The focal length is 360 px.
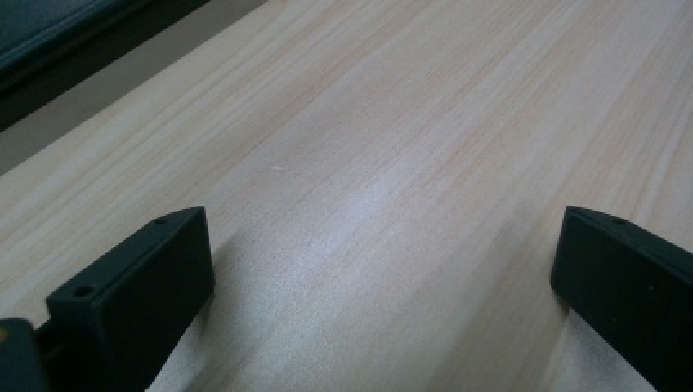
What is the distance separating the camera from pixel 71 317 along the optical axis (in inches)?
2.02

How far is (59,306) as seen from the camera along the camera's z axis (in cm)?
5.1

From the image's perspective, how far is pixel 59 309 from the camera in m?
0.051
